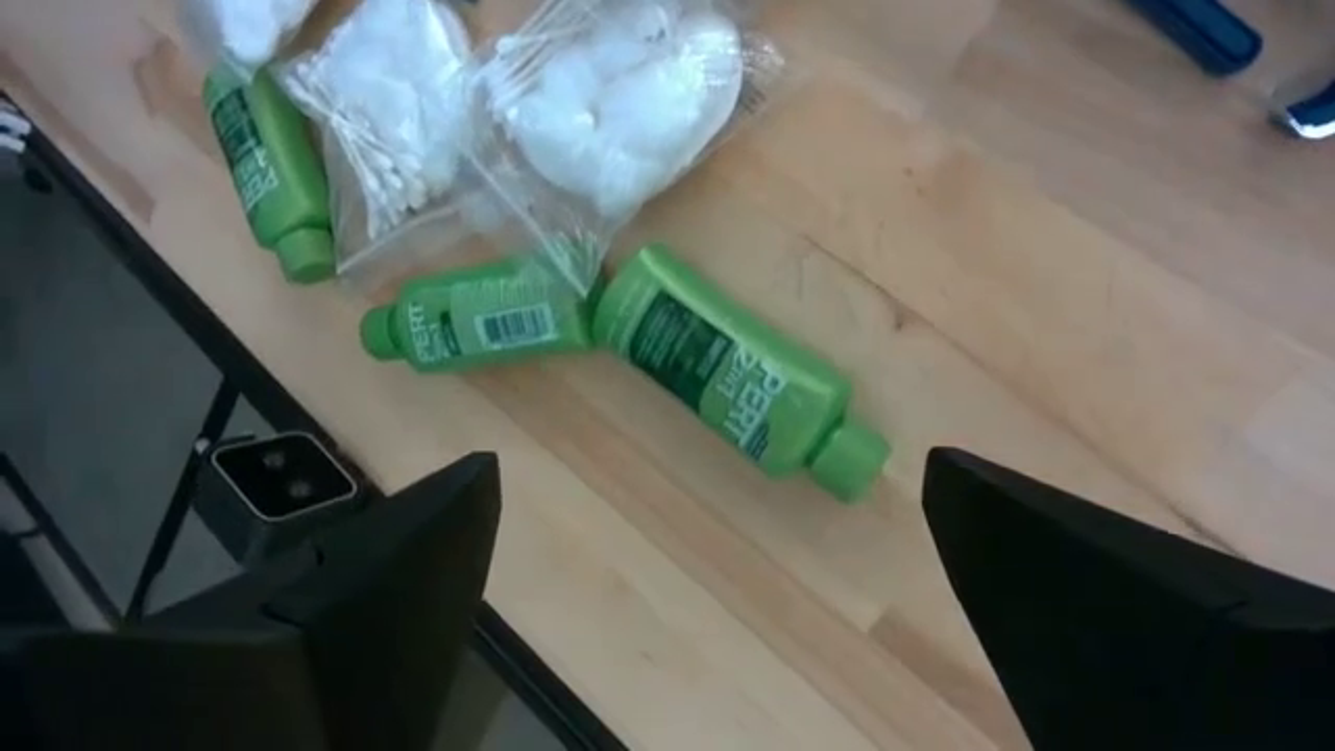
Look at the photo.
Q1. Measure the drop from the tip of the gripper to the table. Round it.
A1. 11 centimetres.

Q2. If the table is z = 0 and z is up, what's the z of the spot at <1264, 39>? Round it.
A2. 0 centimetres.

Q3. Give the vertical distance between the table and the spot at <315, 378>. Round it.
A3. 0 centimetres.

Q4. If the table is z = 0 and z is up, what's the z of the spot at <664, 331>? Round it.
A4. 3 centimetres.

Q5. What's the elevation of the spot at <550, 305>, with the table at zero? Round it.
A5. 3 centimetres.

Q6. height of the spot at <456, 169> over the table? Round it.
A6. 2 centimetres.

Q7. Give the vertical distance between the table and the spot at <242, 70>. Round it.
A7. 3 centimetres.

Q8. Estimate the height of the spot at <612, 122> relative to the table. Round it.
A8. 3 centimetres.

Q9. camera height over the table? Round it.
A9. 22 centimetres.

